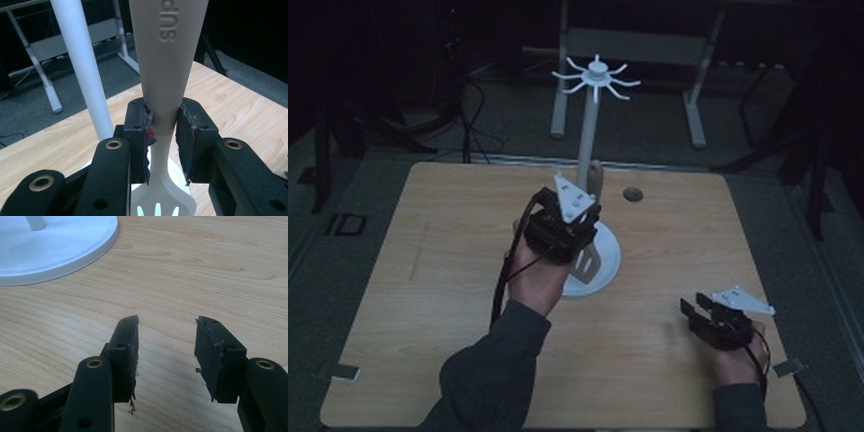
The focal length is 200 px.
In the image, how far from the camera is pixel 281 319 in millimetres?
170

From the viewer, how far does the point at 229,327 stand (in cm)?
16.6

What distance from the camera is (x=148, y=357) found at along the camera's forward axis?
0.497 feet

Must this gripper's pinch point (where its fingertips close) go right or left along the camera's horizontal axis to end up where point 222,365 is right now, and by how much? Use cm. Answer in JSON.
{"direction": "right", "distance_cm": 1.8}

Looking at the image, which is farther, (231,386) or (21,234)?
(21,234)

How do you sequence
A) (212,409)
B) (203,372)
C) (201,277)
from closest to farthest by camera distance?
(203,372)
(212,409)
(201,277)

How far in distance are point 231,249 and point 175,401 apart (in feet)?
0.65

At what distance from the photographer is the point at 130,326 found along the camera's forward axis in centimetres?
9.3

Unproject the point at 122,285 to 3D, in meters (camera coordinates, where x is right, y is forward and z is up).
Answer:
(-0.022, 0.203, 0.039)

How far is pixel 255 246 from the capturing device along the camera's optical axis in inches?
9.49

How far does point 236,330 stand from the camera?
164mm

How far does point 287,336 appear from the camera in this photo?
15.9 centimetres

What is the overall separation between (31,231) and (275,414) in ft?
1.02

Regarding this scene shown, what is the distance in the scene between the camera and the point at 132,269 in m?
0.22

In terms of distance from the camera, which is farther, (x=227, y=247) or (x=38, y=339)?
(x=227, y=247)

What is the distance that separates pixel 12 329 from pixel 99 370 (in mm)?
143

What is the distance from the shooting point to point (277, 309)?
177mm

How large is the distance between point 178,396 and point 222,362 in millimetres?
71

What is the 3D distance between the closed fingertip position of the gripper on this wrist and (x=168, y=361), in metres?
0.04

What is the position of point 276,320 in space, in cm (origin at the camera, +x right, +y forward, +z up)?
(11.7, 16.9, 0.3)

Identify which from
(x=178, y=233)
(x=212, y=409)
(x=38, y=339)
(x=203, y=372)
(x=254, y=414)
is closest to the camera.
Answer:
(x=254, y=414)

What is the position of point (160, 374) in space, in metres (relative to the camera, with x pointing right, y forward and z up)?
(0.012, 0.143, -0.037)

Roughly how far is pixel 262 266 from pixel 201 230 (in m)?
0.10

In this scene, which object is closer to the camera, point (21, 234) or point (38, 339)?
point (38, 339)

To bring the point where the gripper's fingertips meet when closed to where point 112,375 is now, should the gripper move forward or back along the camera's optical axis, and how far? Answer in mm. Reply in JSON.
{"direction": "back", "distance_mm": 35}

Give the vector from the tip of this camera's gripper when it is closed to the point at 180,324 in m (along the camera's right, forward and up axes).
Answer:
(0.020, 0.058, 0.006)

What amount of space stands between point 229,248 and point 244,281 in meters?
0.06
